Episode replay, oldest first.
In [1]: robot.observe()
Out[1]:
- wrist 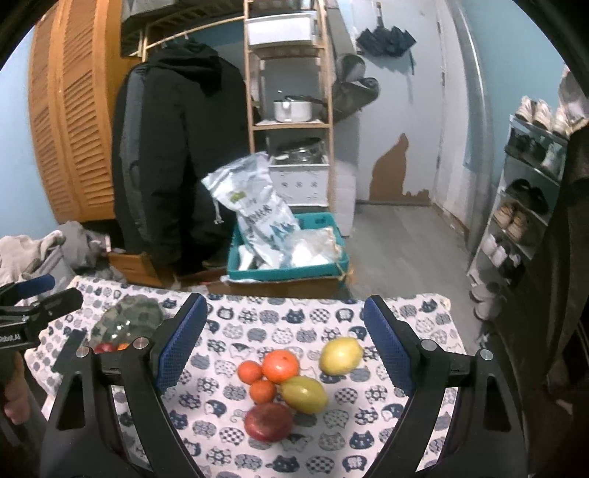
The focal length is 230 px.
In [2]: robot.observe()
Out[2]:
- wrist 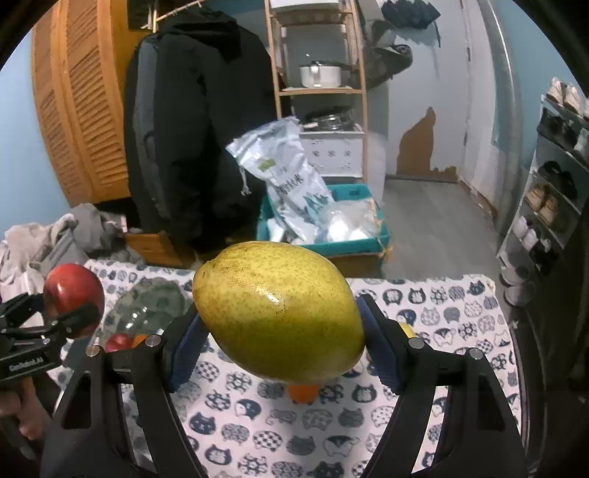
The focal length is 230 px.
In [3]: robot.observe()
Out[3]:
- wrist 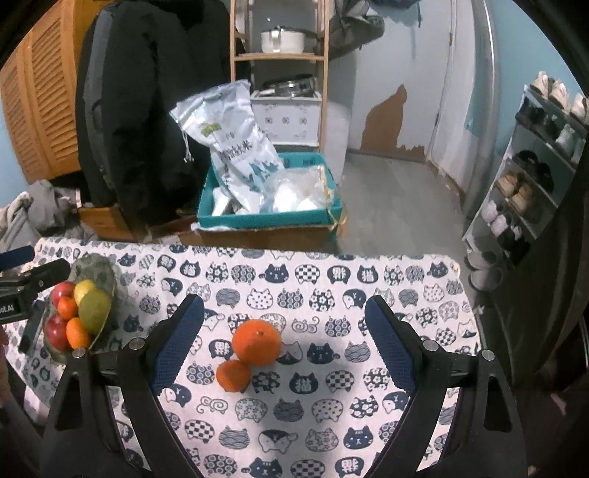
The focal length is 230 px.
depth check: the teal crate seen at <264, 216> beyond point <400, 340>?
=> yes
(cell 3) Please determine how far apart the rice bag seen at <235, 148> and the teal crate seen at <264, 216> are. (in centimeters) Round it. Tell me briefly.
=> approx 20cm
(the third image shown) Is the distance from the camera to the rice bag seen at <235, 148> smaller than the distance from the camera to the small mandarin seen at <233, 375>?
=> no
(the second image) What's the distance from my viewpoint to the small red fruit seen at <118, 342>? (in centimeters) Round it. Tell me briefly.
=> 31cm.
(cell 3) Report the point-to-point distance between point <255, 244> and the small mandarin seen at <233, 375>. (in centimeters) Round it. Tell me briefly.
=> About 37cm apart.
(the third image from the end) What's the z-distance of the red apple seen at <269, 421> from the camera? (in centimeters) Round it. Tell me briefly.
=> Depth: 24cm.
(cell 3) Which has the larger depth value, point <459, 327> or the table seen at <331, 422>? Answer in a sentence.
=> Point <459, 327> is farther.
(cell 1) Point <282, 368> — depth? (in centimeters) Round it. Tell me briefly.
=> About 33cm from the camera.
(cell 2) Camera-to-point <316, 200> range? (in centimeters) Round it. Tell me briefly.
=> Somewhere near 65cm.
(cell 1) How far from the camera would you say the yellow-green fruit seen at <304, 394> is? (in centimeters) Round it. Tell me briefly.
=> 28cm, roughly.
